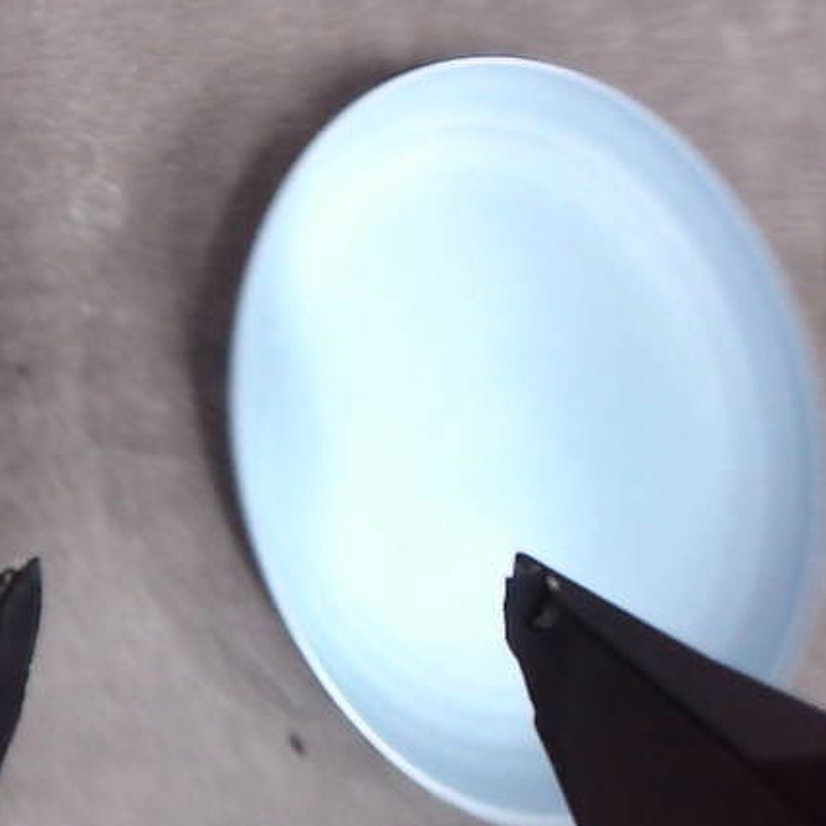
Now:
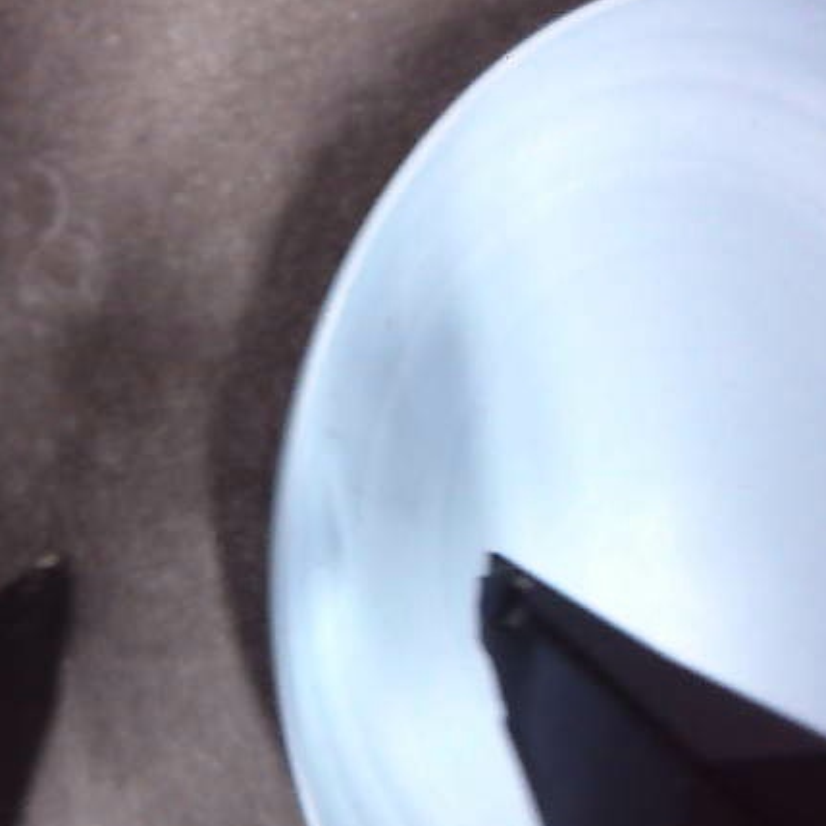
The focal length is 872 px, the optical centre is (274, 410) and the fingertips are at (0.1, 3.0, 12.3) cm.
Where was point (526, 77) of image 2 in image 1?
[380, 112]
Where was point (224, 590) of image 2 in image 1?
[196, 419]
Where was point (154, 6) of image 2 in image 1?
[158, 51]
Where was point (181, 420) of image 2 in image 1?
[171, 305]
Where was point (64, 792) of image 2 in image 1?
[89, 535]
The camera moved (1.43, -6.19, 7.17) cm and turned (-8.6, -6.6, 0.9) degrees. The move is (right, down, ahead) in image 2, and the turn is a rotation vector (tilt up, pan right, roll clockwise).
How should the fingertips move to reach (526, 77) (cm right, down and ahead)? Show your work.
In image 1: (380, 112)
Lens distortion: small
Corrected for the turn = (380, 112) rotated by (8.6, 6.6, -0.9) degrees = (489, -55)
Parallax in y = -55 - 77 = -132 px
Pixels from centre = -55 - 410 = -465 px
Depth = (focal length · move down - pixels from centre · move ahead) / parallax = (872 · (-6.19) - (-465) · 7.17) / (-132) = (-5397.68 - (-3334.05)) / (-132) = -2063.63 / (-132) = 15.6 cm
Right of the camera = (x - centre x) · depth / focal length = (526 - 274) · 15.6 / 872 = 4.5 cm
Down from the camera = (y - centre y) · depth / focal length = (77 - 410) · 15.6 / 872 = -6.0 cm
Offset = (right, down, depth) - fingertips = (4.5, -6.0, 15.6) - (0.1, 3.0, 12.3) = (4.4, -9.0, 3.3) cm
Would closing now pinch that exact spot? no
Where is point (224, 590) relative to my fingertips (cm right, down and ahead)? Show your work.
In image 1: (196, 419)
Lens distortion: small
Corrected for the turn = (196, 419) rotated by (8.6, 6.6, -0.9) degrees = (296, 288)
Parallax in y = 288 - 590 = -302 px
Pixels from centre = 288 - 410 = -122 px
Depth = (focal length · move down - pixels from centre · move ahead) / parallax = (872 · (-6.19) - (-122) · 7.17) / (-302) = (-5397.68 - (-874.74)) / (-302) = -4522.94 / (-302) = 15.0 cm
Right of the camera = (x - centre x) · depth / focal length = (224 - 274) · 15.0 / 872 = -0.9 cm
Down from the camera = (y - centre y) · depth / focal length = (590 - 410) · 15.0 / 872 = 3.1 cm
Offset = (right, down, depth) - fingertips = (-0.9, 3.1, 15.0) - (0.1, 3.0, 12.3) = (-1.0, 0.1, 2.7) cm
Would closing now pinch that exact spot? no
